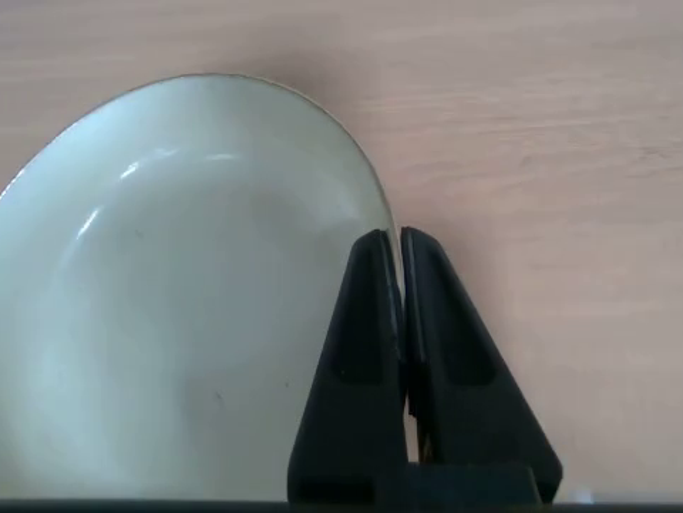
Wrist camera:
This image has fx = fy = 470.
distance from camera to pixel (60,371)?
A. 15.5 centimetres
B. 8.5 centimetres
A.
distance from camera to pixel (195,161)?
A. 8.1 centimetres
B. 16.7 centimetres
B.
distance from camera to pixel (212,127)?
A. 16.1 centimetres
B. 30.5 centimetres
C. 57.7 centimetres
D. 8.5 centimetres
A.
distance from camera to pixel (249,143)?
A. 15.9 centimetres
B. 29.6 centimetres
A.
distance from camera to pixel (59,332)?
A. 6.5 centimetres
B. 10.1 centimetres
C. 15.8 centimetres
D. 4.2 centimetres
C.
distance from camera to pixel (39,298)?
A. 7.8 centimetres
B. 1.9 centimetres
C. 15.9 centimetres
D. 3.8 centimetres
C.
